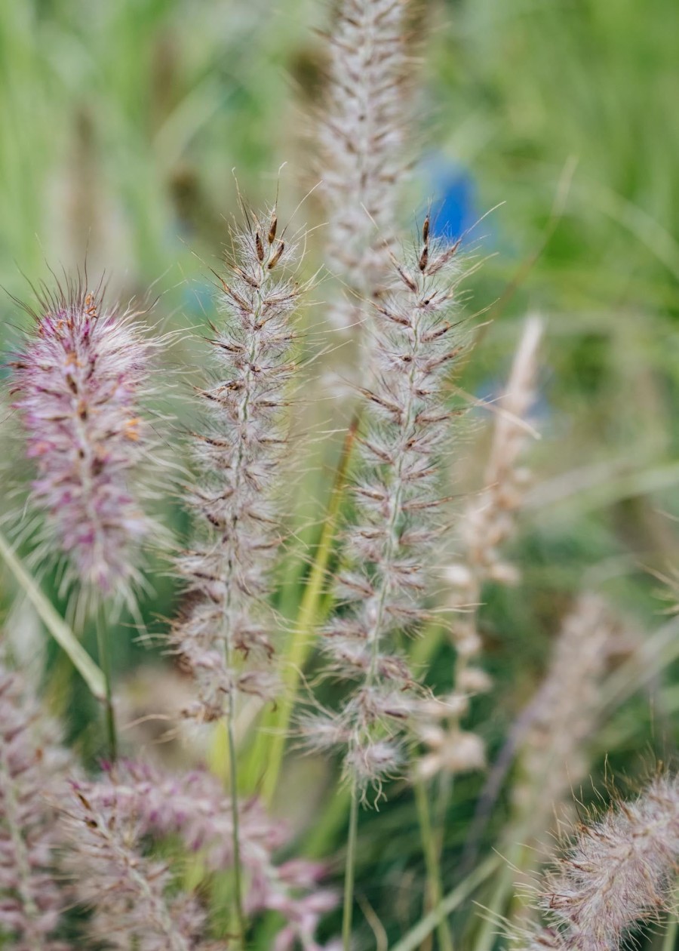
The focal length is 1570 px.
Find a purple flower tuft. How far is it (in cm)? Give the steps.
Pixel: (87, 434)
Opposite edges: (72, 288), (101, 591)
Apparent span = √((101 − 72)² + (591 − 288)²) = 304 px
Real span ≈ 5.1 cm
Distance = focal length × real span ÷ apparent span = 1570 × 5.1 ÷ 304 = 26.3 cm
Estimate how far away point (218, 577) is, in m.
0.267
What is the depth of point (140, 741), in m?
0.376
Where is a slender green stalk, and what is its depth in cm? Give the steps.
Pixel: (302, 635)
Opposite edges: (265, 800), (356, 417)
Apparent span = √((356 − 265)² + (800 − 417)²) = 394 px
Real span ≈ 8.3 cm
Distance = focal length × real span ÷ apparent span = 1570 × 8.3 ÷ 394 = 33.1 cm
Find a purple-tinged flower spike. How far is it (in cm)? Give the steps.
Pixel: (393, 514)
Opposite edges: (360, 789), (426, 223)
Apparent span = √((426 − 360)² + (789 − 223)²) = 570 px
Real span ≈ 9.8 cm
Distance = focal length × real span ÷ apparent span = 1570 × 9.8 ÷ 570 = 27.0 cm
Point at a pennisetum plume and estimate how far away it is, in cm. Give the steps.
Pixel: (239, 484)
Opposite edges: (239, 918), (267, 216)
Apparent span = √((267 − 239)² + (918 − 216)²) = 703 px
Real span ≈ 11.7 cm
Distance = focal length × real span ÷ apparent span = 1570 × 11.7 ÷ 703 = 26.1 cm
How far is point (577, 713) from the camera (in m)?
0.346
